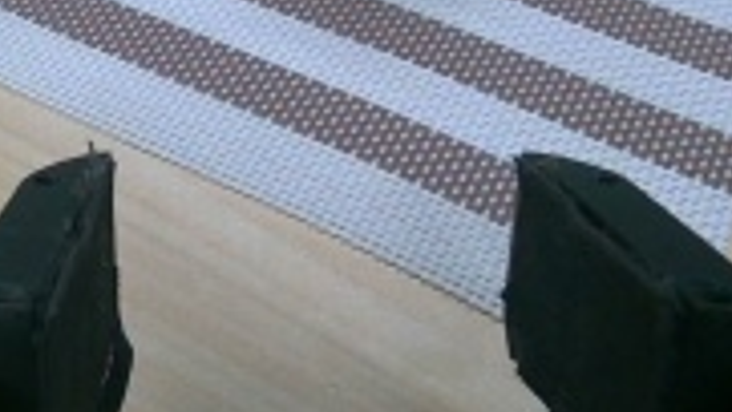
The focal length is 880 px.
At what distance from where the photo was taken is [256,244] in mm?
135

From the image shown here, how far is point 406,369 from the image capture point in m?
0.127

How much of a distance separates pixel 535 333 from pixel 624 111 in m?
0.069

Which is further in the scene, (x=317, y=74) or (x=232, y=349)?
(x=317, y=74)

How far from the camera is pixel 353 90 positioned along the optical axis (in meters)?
0.151

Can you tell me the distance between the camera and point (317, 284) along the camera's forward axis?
13.2 cm

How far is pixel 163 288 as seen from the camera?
129 mm

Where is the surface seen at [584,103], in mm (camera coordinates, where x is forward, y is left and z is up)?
(154, -36, 18)

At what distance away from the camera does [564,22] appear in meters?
0.163

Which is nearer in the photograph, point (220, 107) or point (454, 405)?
point (454, 405)

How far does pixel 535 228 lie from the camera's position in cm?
9.5

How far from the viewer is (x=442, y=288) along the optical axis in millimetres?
134

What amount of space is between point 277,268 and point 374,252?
0.015 meters

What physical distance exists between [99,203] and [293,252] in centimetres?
5.2

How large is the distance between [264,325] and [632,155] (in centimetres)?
6.6

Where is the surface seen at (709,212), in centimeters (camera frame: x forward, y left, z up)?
(14.5, -5.2, -0.1)

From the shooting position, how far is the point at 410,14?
0.529 ft

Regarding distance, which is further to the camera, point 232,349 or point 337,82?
point 337,82

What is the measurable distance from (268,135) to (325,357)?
0.039 m

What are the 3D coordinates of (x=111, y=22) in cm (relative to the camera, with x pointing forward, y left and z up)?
(15.5, 4.7, 3.4)

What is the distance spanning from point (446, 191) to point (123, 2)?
6.9 cm
